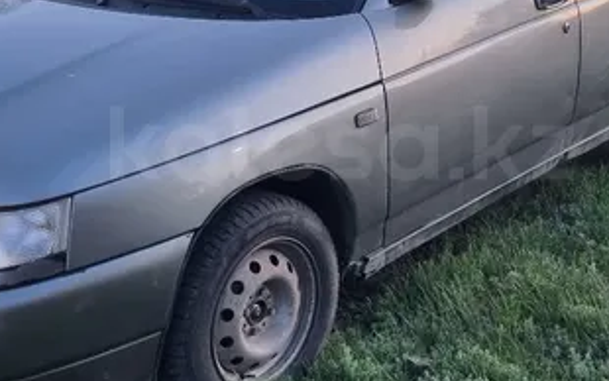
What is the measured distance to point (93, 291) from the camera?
9.13ft

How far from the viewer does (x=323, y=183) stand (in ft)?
11.2

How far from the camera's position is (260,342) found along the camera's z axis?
3.34 meters

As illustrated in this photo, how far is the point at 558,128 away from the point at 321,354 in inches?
56.6

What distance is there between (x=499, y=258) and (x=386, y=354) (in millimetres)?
793

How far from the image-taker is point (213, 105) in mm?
3033

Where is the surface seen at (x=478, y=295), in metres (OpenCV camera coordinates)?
(0.60, 0.36, 3.86)

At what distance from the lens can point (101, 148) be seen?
283cm

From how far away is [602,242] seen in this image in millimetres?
4290

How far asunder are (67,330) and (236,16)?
120 centimetres

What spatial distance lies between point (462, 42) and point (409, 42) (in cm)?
27

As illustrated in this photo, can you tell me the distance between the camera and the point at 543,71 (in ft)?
13.5

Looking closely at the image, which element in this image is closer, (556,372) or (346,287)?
(556,372)

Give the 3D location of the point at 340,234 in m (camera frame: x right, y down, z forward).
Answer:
(0.12, 0.14, 3.56)

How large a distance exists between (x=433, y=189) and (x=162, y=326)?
1.20 metres

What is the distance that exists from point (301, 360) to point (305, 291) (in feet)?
0.69

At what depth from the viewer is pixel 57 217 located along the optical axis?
8.97 feet

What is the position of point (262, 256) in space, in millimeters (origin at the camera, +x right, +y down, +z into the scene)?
(-121, 190, 3261)

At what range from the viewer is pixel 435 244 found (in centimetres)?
441
